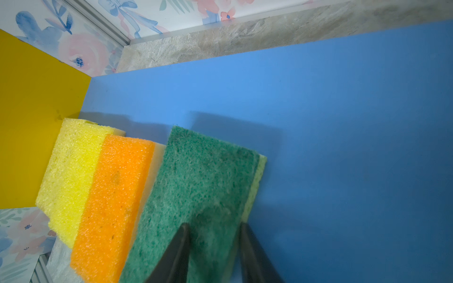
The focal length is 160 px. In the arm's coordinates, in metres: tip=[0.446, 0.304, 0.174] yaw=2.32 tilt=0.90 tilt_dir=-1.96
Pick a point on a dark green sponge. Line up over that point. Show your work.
Dark green sponge: pixel (200, 176)
Spot straight below the gripper: (212, 232)
Offset right in the picture ~ -0.002 m
Offset up in the picture ~ 0.030 m
Picture right, in the arm's axes = (cos(yaw), sin(yaw)) = (cos(2.32), sin(2.32)) = (-0.681, 0.732)
Picture up, in the arm's axes = (-sin(yaw), cos(yaw)) = (-0.732, -0.681)
Move = offset right * picture right + offset up * picture up = -0.002 * (-0.681, 0.732) + 0.030 * (-0.732, -0.681) = (-0.021, -0.022) m
New position = tip + move = (0.446, 0.304) + (-0.021, -0.022) = (0.425, 0.282) m
Distance to move = sqrt((-0.021)**2 + (-0.022)**2) = 0.030 m
Lined up already (within 0.02 m)? 0.030 >= 0.02, so no
